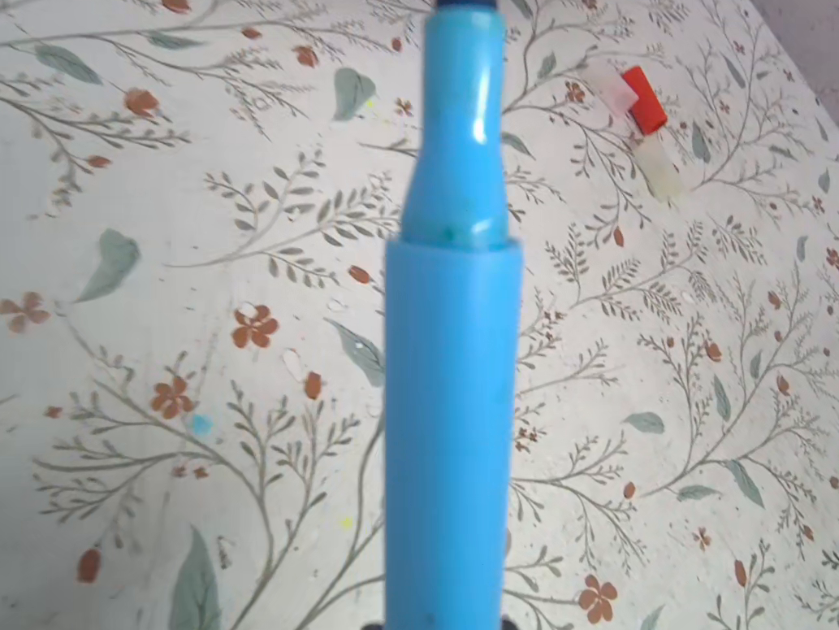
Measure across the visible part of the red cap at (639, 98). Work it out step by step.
Real size ≈ 4.2 cm
Edge pixels: (625, 70), (657, 132)
Apparent size = √((657 - 625)² + (132 - 70)²) = 70 px
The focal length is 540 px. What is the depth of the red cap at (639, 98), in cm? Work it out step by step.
Depth = focal length · real size / apparent size = 540 · 4.2 / 70 = 32.4 cm
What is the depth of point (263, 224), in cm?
21.5
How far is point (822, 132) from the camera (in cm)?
47.2
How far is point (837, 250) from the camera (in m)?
0.41
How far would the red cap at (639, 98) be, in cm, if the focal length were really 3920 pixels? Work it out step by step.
Depth = focal length · real size / apparent size = 3920 · 4.2 / 70 = 235.2 cm
